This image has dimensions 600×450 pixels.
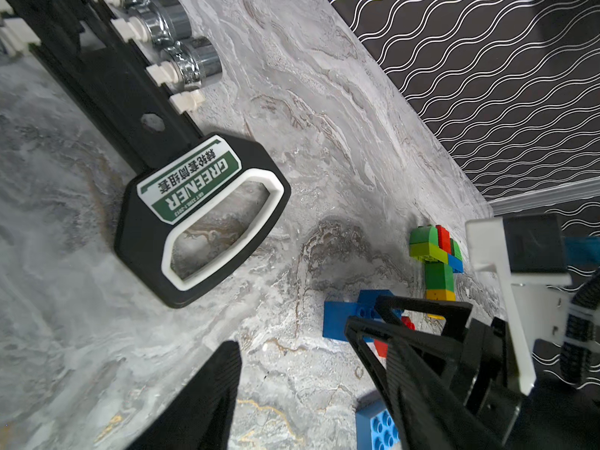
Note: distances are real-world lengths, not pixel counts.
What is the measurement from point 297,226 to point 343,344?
124 mm

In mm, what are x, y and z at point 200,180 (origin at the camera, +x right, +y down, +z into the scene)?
(-69, -30, 180)

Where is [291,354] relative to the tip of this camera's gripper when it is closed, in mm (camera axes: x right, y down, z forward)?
(-13, 59, 127)

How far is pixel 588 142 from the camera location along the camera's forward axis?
0.54 m

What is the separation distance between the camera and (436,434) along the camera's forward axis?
0.06 metres

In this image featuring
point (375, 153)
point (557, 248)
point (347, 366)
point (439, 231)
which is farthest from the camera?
point (439, 231)

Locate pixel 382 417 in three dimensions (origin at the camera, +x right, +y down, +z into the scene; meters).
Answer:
(0.084, 0.180, 0.256)

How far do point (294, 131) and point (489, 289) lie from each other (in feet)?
2.09

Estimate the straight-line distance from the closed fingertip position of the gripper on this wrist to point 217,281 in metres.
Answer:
0.10

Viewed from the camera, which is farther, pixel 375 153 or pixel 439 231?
pixel 439 231

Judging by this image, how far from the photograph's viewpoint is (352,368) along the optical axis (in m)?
0.27

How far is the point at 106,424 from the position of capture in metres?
0.15

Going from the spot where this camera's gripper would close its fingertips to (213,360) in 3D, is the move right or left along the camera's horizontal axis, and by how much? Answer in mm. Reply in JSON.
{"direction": "left", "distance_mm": 34}

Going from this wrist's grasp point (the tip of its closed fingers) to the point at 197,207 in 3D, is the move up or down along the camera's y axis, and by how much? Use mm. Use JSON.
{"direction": "up", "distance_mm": 57}

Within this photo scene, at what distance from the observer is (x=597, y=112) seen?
48.0 centimetres

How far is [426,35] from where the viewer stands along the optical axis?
418mm

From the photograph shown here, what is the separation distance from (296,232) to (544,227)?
0.599 feet

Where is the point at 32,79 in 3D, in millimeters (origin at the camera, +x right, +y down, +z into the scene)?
(-150, -77, 148)

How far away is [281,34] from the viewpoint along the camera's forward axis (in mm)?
287

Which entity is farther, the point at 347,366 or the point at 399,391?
the point at 347,366

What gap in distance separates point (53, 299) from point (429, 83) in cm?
61.4

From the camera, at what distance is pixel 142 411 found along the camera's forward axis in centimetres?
15.7

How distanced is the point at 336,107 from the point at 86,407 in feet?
1.12

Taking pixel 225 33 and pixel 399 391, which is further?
pixel 225 33

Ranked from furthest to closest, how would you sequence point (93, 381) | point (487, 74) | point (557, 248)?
point (487, 74), point (93, 381), point (557, 248)

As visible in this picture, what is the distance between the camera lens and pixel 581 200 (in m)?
0.66

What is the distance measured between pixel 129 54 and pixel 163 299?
0.490ft
